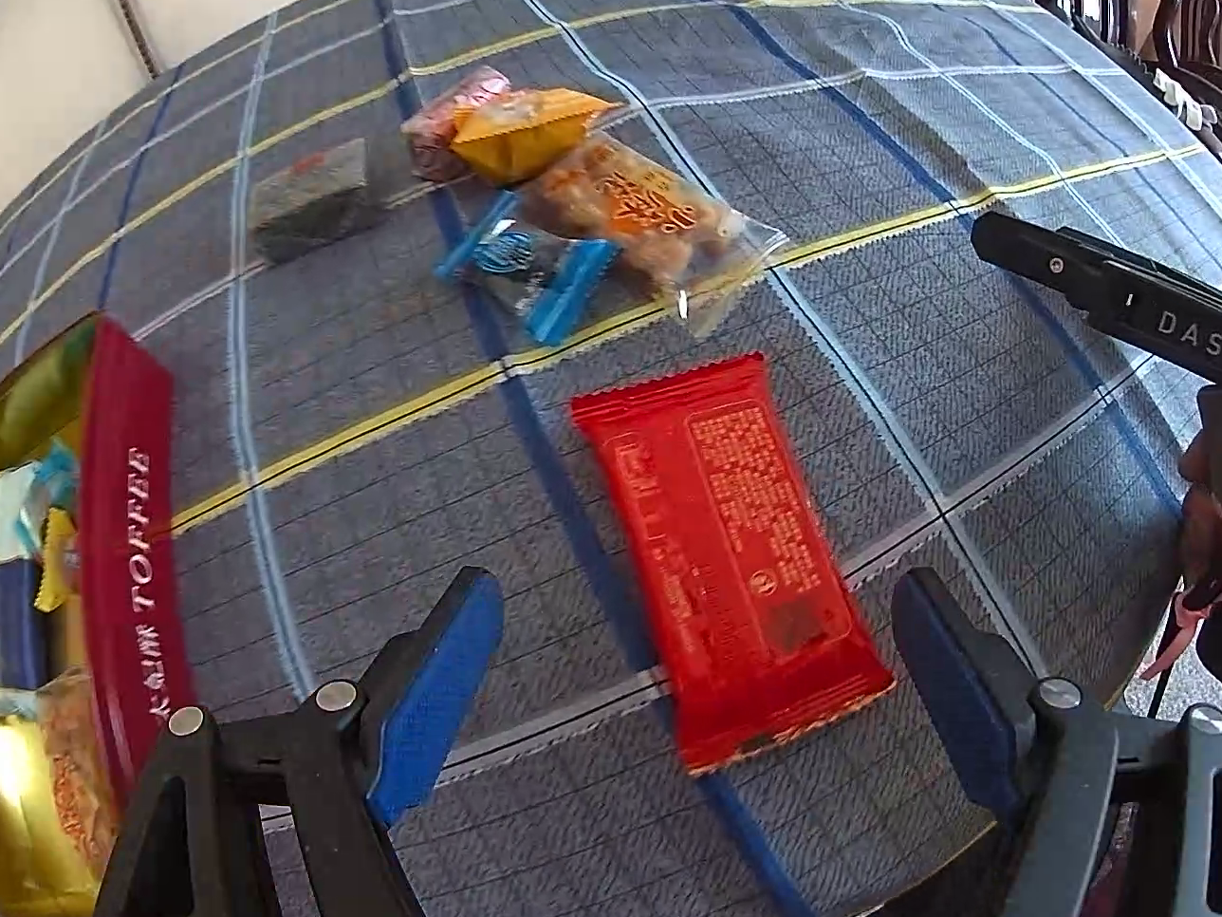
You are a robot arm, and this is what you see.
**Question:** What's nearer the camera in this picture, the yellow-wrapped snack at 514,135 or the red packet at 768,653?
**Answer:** The red packet

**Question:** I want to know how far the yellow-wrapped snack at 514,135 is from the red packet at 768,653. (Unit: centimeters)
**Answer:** About 19.6 cm

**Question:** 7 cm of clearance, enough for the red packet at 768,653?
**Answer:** Yes

